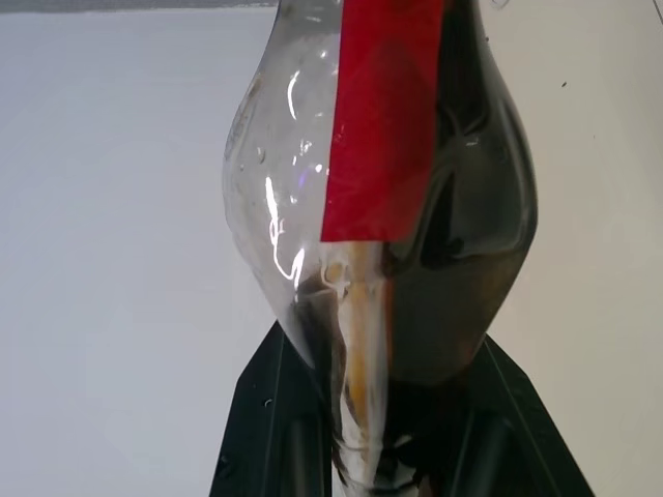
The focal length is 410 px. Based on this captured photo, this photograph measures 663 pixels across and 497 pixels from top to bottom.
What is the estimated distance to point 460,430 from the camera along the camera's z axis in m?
0.067

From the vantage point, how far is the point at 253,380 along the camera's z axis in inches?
2.67

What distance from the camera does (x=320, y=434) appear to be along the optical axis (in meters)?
0.062

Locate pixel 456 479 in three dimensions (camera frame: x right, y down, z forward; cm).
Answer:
(2.1, 3.7, 6.6)

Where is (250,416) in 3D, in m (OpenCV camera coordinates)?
(-0.012, 0.025, 0.062)

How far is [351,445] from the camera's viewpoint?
0.219 feet

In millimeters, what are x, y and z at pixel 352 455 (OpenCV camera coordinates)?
(4, 34, 67)

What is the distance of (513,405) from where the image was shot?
0.065 m

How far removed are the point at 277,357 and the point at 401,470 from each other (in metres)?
0.028

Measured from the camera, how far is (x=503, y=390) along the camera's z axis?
2.65 inches

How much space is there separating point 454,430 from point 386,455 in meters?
0.012

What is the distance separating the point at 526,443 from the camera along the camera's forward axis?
0.060 meters

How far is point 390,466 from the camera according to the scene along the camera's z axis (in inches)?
2.68

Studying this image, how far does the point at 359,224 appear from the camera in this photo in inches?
2.44
